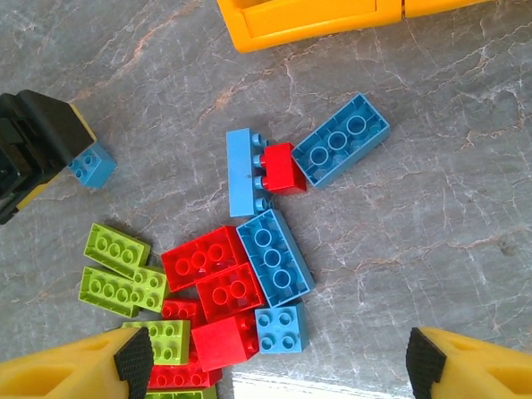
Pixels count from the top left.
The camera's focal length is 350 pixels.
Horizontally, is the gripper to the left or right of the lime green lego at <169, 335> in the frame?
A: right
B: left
A

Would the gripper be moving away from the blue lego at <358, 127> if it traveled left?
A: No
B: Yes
B

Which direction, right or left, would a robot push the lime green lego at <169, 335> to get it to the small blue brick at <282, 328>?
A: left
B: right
B

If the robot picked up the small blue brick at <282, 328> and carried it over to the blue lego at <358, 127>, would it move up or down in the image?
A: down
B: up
B

